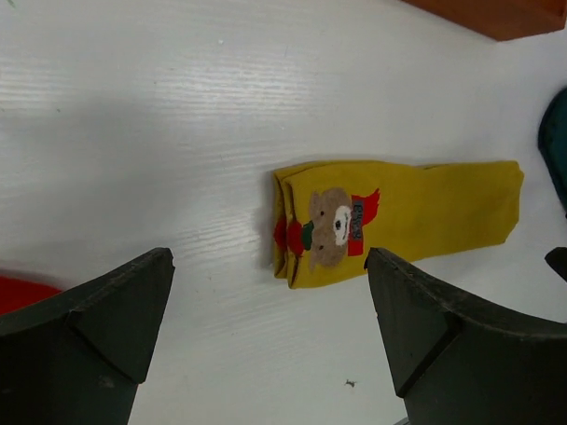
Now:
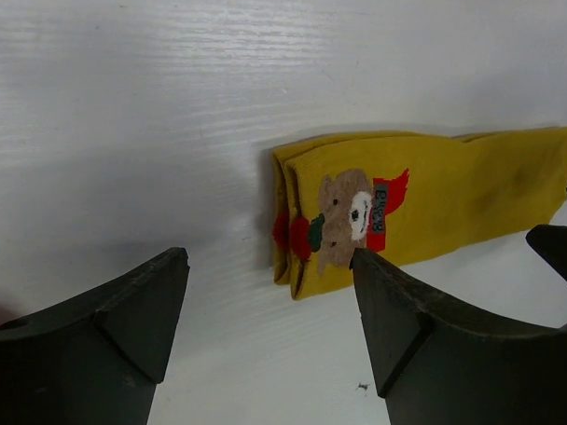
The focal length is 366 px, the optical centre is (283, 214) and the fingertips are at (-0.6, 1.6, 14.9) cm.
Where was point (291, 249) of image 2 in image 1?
[288, 247]
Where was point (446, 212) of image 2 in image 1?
[412, 226]
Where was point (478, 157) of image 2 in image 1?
[438, 182]
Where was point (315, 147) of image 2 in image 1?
[306, 169]
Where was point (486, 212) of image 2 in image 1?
[447, 228]
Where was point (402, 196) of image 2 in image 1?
[375, 210]
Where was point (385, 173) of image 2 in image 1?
[361, 192]
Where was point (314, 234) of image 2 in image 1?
[306, 236]
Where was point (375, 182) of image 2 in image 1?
[353, 198]
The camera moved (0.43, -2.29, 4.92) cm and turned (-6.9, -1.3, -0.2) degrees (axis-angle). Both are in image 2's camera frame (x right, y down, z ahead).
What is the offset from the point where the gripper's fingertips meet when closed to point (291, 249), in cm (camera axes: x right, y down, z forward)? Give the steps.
Same point in image 1: (288, 247)
Lens distortion: small
Corrected for the turn = (288, 247) rotated by (6.9, 1.3, 0.2) degrees = (296, 203)
Parallax in y = 203 - 249 = -46 px
Pixels from centre = 203 - 214 = -11 px
Depth = (focal length * move down - pixels from centre * move ahead) / parallax = (366 * (-2.29) - (-11) * 4.92) / (-46) = (-838.14 - (-54.12)) / (-46) = -784.02 / (-46) = 17.0 cm
Right of the camera = (x - centre x) * depth / focal length = (291 - 283) * 17.0 / 366 = 0.4 cm
Down from the camera = (y - centre y) * depth / focal length = (249 - 214) * 17.0 / 366 = 1.6 cm
Offset = (right, down, depth) - fingertips = (0.4, 1.6, 17.0) - (-0.6, 1.6, 14.9) = (1.0, 0.0, 2.1) cm
Between the fingers? maybe
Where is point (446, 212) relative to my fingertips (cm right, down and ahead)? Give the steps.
Same point in image 1: (412, 226)
Lens distortion: small
Corrected for the turn = (412, 226) rotated by (6.9, 1.3, 0.2) degrees = (422, 182)
Parallax in y = 182 - 212 = -30 px
Pixels from centre = 182 - 214 = -32 px
Depth = (focal length * move down - pixels from centre * move ahead) / parallax = (366 * (-2.29) - (-32) * 4.92) / (-30) = (-838.14 - (-157.44)) / (-30) = -680.7 / (-30) = 22.7 cm
Right of the camera = (x - centre x) * depth / focal length = (446 - 283) * 22.7 / 366 = 10.1 cm
Down from the camera = (y - centre y) * depth / focal length = (212 - 214) * 22.7 / 366 = -0.1 cm
Offset = (right, down, depth) - fingertips = (10.1, -0.1, 22.7) - (-0.6, 1.6, 14.9) = (10.7, -1.7, 7.8) cm
Between the fingers? no
